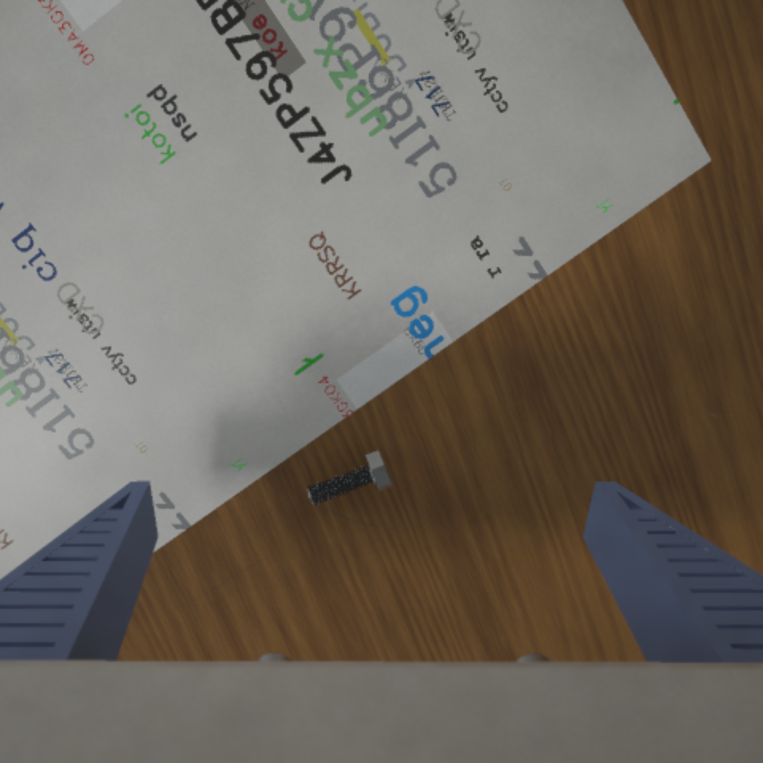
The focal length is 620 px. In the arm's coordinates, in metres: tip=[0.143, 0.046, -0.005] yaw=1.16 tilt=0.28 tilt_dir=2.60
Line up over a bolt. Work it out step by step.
Bolt: at (353, 480)
Going straight down, the gripper lands at: (362, 479)
Error right in the image ≈ -0.002 m
Error up in the image ≈ 0.000 m
Image right, in the arm's axes = (cos(yaw), sin(yaw)) = (cos(1.16), sin(1.16)) = (0.399, 0.917)
Image up, in the arm's axes = (-sin(yaw), cos(yaw)) = (-0.917, 0.399)
Move = error right × image right + error up × image up = -0.002 × (0.399, 0.917) + 0.000 × (-0.917, 0.399) = (-0.001, -0.002) m
New position = tip + move = (0.143, 0.046) + (-0.001, -0.002) = (0.142, 0.044) m
Length of the move = √((-0.001)² + (-0.002)²) = 0.002 m
Lined up already (within 0.02 m)? 0.002 < 0.02, so yes
